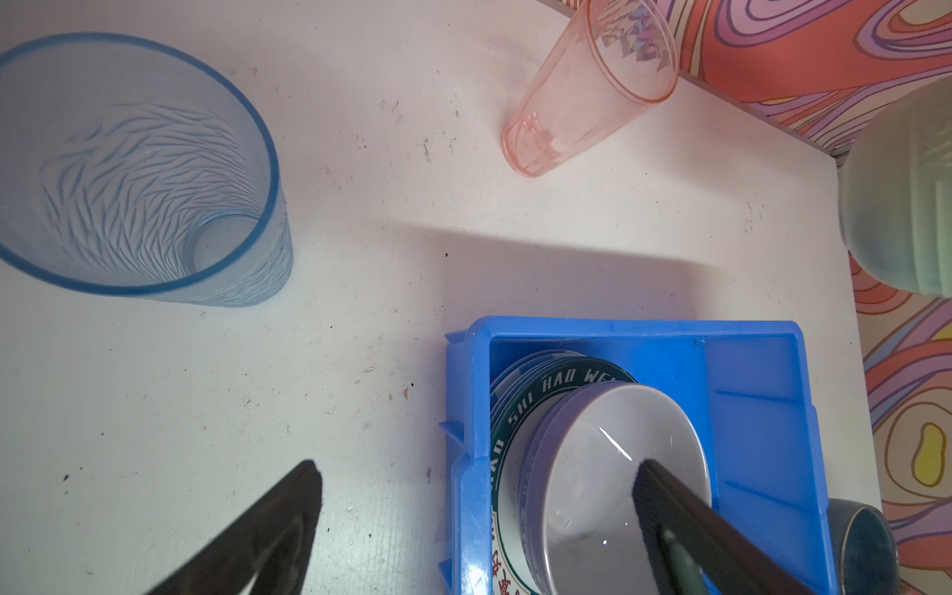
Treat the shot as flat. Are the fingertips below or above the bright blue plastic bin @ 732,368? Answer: below
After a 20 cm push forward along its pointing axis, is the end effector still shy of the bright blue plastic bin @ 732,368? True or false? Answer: true
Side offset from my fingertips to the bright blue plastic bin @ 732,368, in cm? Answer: 29.6 cm to the right
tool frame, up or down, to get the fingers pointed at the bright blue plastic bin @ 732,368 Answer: down
